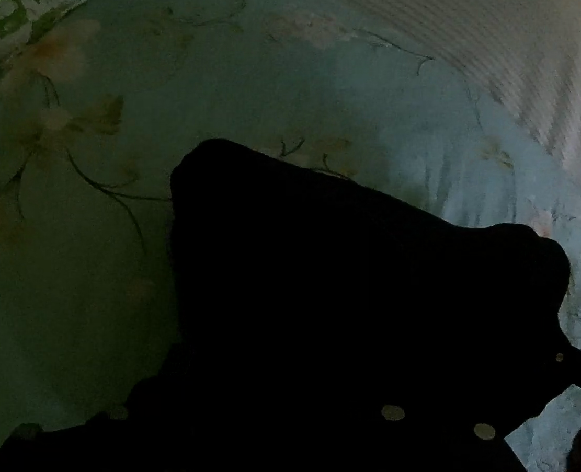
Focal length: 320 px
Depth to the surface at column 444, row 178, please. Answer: About 28.2 centimetres from the camera.
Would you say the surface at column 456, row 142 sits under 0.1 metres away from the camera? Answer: No.
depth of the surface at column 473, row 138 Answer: Maybe 29.7 centimetres.
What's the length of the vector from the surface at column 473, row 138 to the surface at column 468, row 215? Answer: Roughly 9.2 centimetres.
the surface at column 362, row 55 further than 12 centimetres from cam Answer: Yes.
